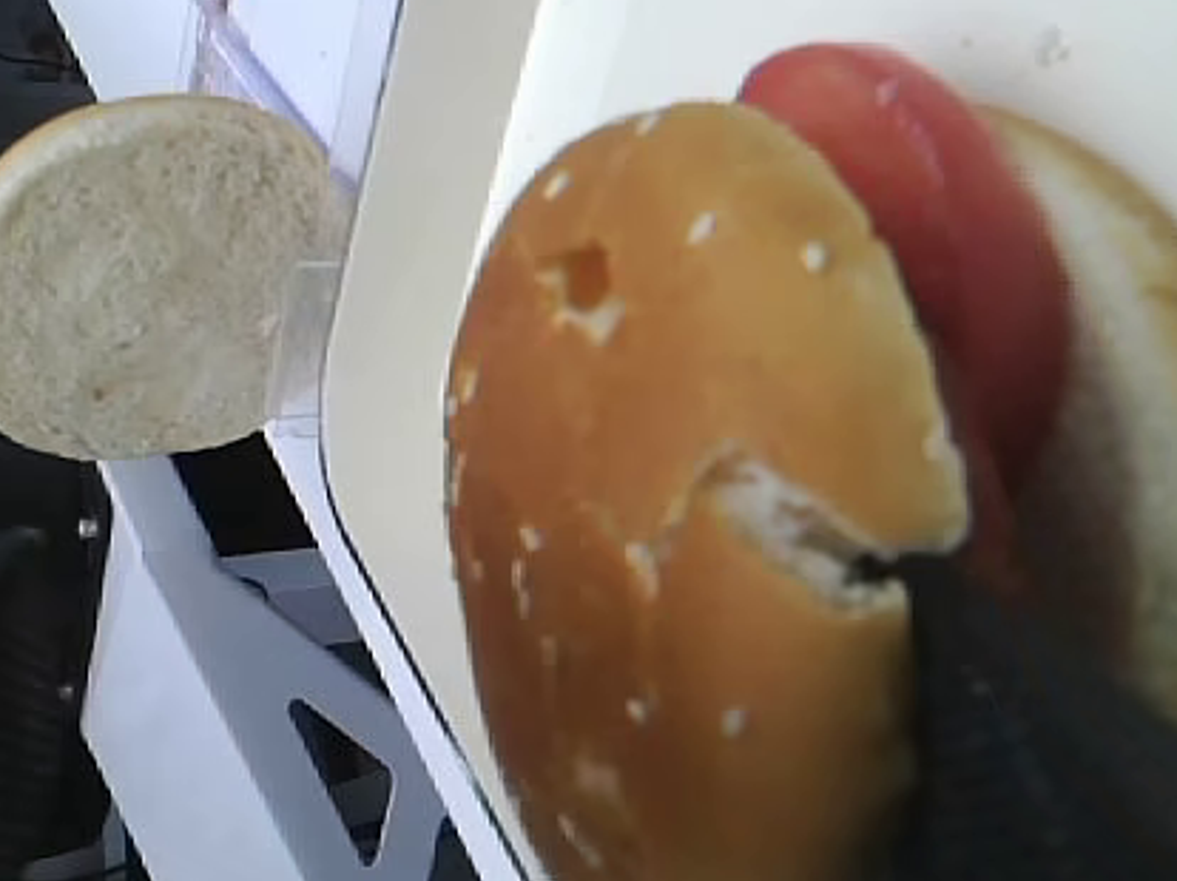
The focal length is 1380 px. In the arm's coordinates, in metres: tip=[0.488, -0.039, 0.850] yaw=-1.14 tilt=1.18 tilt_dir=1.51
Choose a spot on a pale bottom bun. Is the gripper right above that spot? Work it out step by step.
Pale bottom bun: at (1155, 444)
Spot straight below the gripper: (538, 634)
Offset right in the picture ≈ 0.018 m
Offset up in the picture ≈ 0.017 m
Picture right, in the arm's axes = (cos(yaw), sin(yaw)) = (cos(-1.14), sin(-1.14)) = (0.418, -0.909)
Picture up, in the arm's axes = (-sin(yaw), cos(yaw)) = (0.909, 0.418)
Move = offset right × picture right + offset up × picture up = 0.018 × (0.418, -0.909) + 0.017 × (0.909, 0.418) = (0.023, -0.009) m
Goal = tip + move = (0.488, -0.039) + (0.023, -0.009) = (0.511, -0.048) m
Length of the move = √(0.023² + (-0.009)²) = 0.025 m
Lined up (within 0.02 m)? 0.025 ≥ 0.02, so no
